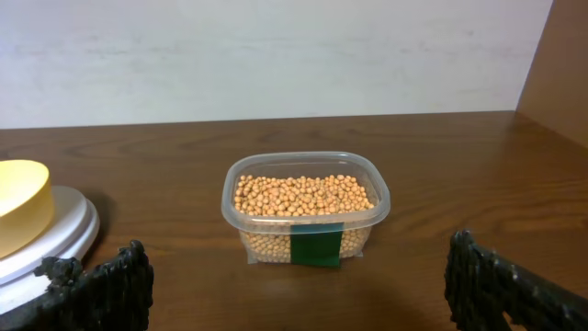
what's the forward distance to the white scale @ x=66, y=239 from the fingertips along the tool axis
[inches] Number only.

6.1

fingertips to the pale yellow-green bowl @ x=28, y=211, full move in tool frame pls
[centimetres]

left 23.2, then down 7.4, then forward 14.5

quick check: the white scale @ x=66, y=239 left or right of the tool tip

left

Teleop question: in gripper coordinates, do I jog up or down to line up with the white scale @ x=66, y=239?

down

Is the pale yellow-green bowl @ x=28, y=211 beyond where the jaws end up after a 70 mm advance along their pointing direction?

Yep

